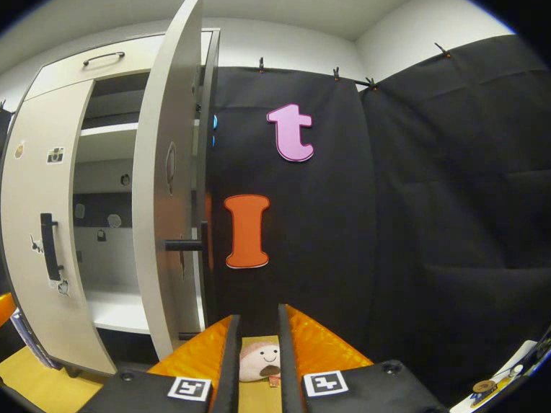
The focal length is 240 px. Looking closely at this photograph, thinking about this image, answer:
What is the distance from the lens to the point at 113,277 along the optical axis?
30.1cm

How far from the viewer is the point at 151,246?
0.227 feet

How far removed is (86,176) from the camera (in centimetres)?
28.4

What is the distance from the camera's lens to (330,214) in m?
0.477

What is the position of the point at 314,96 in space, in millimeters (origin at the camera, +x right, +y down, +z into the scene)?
(96, -294, 486)

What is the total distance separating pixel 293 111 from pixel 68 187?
0.447 meters

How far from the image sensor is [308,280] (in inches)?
18.33

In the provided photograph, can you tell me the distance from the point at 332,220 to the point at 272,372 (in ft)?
1.161

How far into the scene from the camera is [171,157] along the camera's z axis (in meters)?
0.099

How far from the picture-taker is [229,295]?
0.422 m

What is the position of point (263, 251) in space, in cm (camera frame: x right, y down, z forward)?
(-2.3, 10.0, 44.5)

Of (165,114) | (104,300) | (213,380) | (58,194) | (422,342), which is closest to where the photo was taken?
(213,380)

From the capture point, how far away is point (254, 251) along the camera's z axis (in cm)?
43.8

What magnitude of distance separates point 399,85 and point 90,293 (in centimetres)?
76.9

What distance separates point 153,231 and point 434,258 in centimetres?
48.1

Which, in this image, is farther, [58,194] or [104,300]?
[104,300]

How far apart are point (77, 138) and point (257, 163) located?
32.7cm

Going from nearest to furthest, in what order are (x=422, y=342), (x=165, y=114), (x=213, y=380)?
(x=213, y=380), (x=165, y=114), (x=422, y=342)

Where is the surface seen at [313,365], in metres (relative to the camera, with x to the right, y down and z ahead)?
(0.016, 0.067, 0.066)

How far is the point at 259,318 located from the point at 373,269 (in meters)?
0.291

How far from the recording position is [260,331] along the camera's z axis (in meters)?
0.442

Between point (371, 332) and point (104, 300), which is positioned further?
point (371, 332)

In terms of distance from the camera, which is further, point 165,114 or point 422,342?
point 422,342
